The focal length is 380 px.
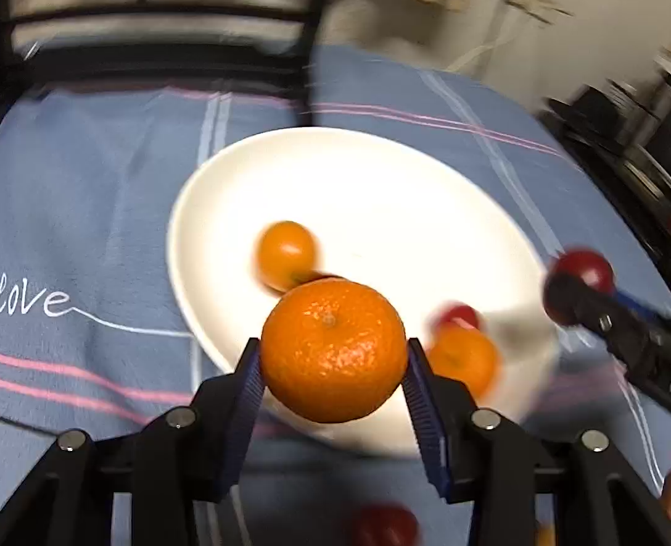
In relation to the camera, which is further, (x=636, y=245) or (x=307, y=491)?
(x=636, y=245)

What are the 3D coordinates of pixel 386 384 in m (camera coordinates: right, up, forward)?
(0.015, -0.033, 0.108)

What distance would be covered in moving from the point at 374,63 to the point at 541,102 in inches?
39.02

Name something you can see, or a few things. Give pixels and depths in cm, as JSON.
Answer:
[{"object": "small mandarin", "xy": [286, 252], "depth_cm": 19.6}, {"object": "red plum", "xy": [458, 316], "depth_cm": 20.9}, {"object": "blue striped tablecloth", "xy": [23, 351], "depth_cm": 14.7}, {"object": "white plate", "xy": [368, 191], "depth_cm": 29.5}]

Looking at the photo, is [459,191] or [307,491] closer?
[307,491]

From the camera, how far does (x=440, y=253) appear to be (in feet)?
0.907

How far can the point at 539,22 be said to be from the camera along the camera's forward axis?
89.8 cm

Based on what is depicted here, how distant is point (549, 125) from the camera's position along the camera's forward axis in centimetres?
117.2

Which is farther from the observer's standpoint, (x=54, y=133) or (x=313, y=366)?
(x=54, y=133)

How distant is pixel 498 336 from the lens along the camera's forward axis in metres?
0.237

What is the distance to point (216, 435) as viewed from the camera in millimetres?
74

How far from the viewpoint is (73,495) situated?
0.159ft

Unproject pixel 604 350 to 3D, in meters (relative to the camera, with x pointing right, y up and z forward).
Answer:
(0.222, -0.068, 0.252)

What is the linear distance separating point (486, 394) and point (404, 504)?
0.224ft

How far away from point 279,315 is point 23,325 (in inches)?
6.25

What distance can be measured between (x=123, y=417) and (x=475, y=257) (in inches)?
10.17

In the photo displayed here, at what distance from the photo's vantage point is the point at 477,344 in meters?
0.178

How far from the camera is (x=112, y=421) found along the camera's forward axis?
5.64 inches
